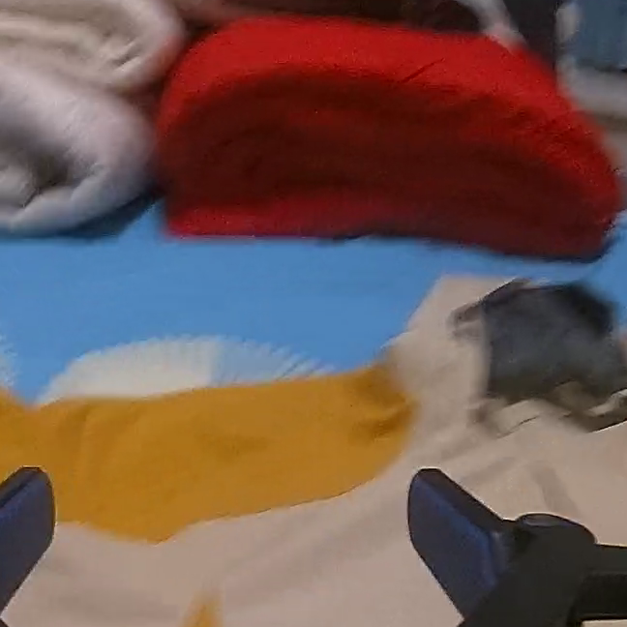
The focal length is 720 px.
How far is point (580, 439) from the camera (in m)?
0.470
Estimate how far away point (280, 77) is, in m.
0.748
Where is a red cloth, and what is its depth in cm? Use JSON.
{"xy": [290, 125], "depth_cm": 77.9}
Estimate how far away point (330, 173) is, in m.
0.823
